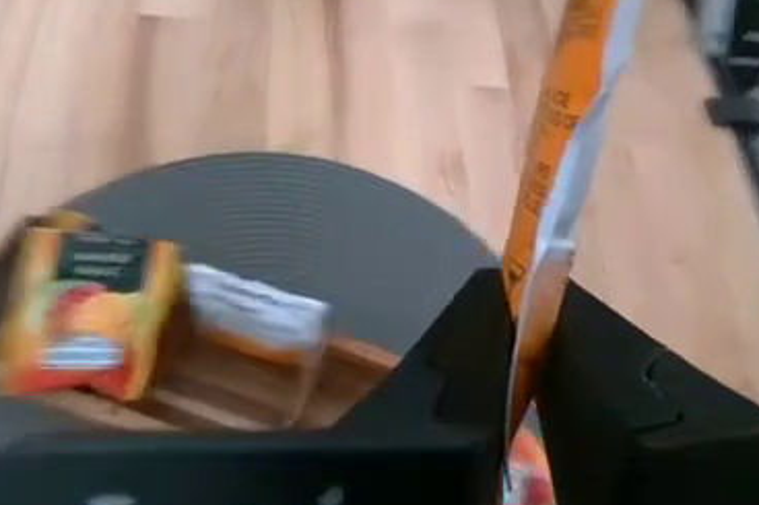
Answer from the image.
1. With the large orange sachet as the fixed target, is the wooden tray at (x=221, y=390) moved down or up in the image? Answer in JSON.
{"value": "up"}
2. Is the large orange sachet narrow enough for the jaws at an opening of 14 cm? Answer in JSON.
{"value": true}
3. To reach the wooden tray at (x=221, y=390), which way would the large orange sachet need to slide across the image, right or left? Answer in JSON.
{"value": "right"}
